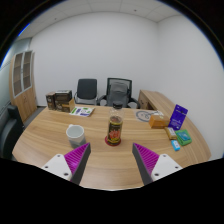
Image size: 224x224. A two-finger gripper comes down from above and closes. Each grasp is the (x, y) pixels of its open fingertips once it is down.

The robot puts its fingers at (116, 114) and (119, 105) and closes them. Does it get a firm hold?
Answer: Yes

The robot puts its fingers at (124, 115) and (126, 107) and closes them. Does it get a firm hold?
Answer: No

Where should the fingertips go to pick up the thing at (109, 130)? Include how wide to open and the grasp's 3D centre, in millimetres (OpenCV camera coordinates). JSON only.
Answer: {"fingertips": [[108, 108], [125, 109]], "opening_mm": 73, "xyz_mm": [19, -9, 375]}

